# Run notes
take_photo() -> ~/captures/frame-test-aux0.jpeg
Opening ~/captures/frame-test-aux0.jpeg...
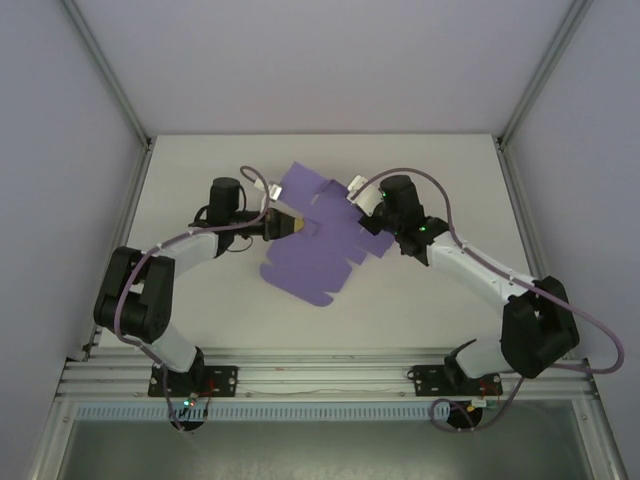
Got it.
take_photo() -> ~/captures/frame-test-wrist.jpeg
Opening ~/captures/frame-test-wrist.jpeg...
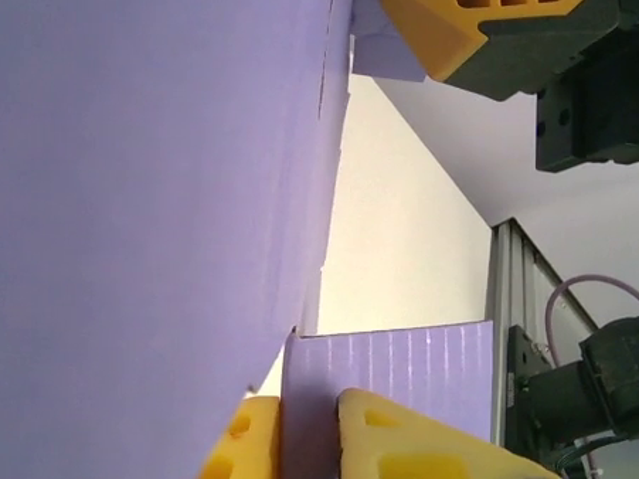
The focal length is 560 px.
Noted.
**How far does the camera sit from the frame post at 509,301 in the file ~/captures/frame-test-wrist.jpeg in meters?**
0.660 m, roughly.

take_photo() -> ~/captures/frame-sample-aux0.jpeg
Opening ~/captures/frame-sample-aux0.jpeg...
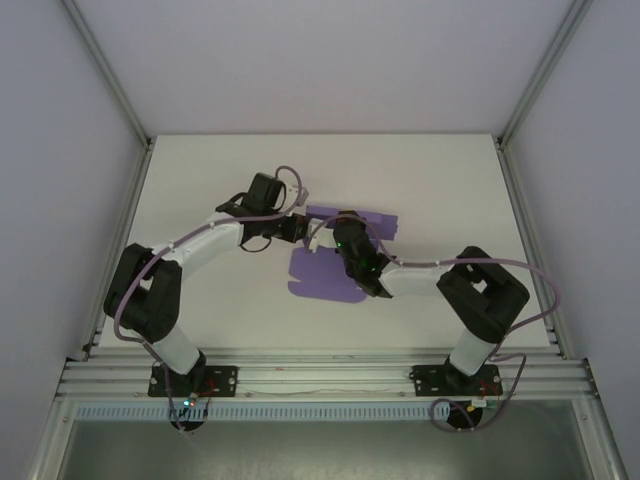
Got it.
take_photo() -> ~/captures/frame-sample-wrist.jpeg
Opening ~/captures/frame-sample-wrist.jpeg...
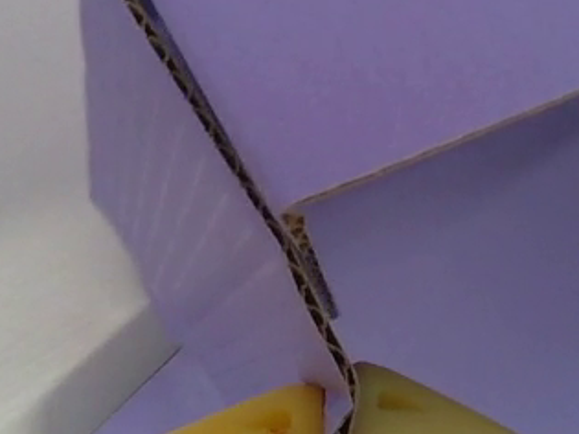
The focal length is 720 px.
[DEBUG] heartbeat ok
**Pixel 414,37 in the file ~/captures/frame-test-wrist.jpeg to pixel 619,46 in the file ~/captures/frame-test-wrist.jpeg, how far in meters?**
They're about 0.069 m apart.

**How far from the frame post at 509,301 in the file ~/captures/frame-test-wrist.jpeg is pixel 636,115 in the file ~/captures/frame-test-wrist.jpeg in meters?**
Around 0.494 m.

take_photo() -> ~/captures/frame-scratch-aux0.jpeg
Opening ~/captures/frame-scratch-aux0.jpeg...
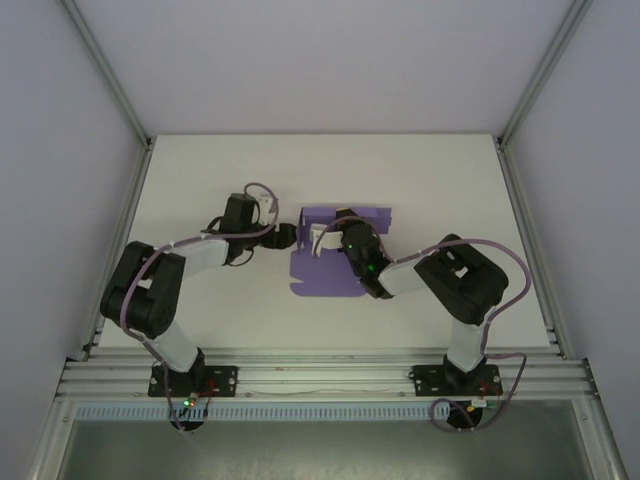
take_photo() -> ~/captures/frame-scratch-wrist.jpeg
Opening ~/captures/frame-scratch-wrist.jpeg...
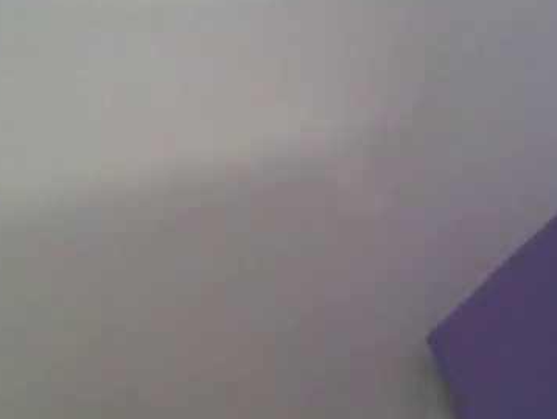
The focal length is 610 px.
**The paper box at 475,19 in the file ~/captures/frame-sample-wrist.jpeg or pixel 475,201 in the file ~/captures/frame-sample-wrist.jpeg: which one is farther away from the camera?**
Pixel 475,201 in the file ~/captures/frame-sample-wrist.jpeg is further.

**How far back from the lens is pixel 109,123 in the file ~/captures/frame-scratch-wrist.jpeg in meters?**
About 0.153 m.

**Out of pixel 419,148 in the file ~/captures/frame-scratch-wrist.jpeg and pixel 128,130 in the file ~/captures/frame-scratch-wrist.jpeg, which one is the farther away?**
The farther one is pixel 419,148 in the file ~/captures/frame-scratch-wrist.jpeg.

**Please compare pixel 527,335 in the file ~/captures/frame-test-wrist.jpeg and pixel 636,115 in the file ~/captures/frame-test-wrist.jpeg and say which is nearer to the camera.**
The closer one is pixel 636,115 in the file ~/captures/frame-test-wrist.jpeg.

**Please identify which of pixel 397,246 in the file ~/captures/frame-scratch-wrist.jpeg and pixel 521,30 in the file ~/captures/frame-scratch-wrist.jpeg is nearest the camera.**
Pixel 397,246 in the file ~/captures/frame-scratch-wrist.jpeg, it seems.

